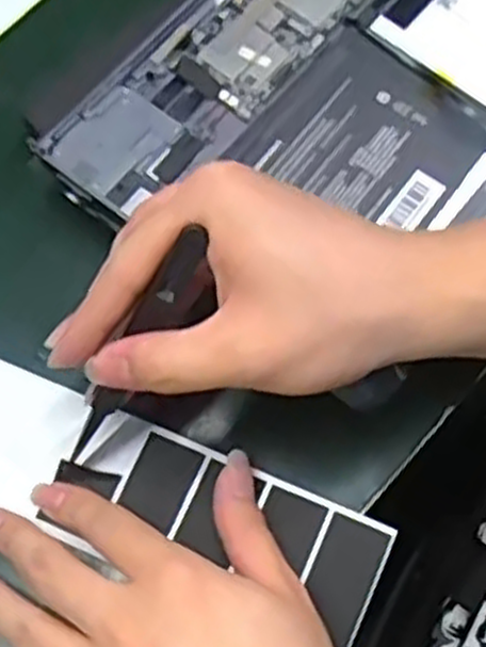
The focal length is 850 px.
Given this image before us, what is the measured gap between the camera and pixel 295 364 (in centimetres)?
27.2

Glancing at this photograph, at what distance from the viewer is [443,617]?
411 millimetres

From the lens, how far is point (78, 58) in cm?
41.9

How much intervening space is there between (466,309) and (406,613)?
9.57 inches

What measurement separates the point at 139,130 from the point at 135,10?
8.9cm

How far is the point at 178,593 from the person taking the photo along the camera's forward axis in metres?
0.268

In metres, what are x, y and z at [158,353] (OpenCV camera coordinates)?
(-0.028, 0.010, 0.279)

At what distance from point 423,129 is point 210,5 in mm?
111

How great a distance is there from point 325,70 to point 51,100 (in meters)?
0.126

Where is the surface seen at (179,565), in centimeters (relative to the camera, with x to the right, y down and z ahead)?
(-2.1, 8.0, 27.4)

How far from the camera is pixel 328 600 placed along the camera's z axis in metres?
0.318

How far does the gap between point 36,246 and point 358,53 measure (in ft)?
0.533

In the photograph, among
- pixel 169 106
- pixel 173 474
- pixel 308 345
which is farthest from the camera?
pixel 169 106

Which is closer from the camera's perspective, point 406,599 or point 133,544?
point 133,544

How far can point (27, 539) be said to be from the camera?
30.2 cm

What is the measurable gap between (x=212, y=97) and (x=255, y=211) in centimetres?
12.2

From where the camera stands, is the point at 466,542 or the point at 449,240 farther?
the point at 466,542

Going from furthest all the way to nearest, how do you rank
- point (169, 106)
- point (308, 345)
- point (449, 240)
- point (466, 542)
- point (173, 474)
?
point (466, 542) → point (169, 106) → point (173, 474) → point (449, 240) → point (308, 345)

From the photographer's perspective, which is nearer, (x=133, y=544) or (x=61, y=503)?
(x=133, y=544)

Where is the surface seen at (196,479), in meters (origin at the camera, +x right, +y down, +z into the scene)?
(-0.019, 0.063, 0.338)

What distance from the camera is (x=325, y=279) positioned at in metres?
0.267

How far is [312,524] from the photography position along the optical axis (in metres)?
0.327

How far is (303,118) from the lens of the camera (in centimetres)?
37.2
